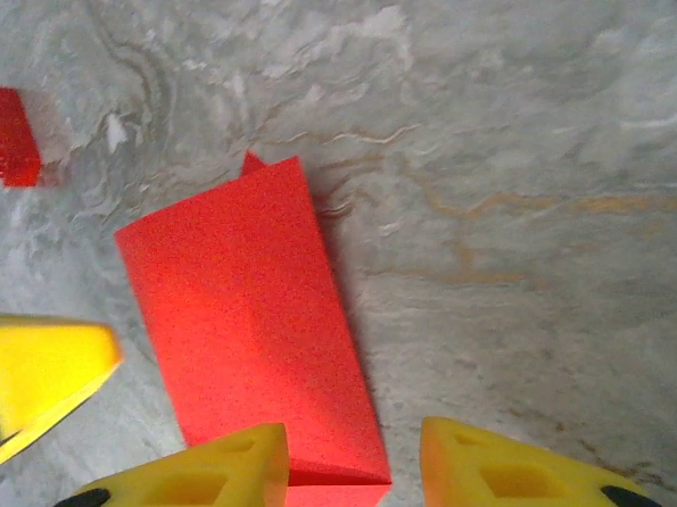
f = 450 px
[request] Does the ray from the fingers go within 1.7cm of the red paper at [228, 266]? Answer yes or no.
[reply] no
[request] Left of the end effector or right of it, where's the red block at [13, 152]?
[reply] left
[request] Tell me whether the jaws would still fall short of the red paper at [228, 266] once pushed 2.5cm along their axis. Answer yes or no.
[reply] yes
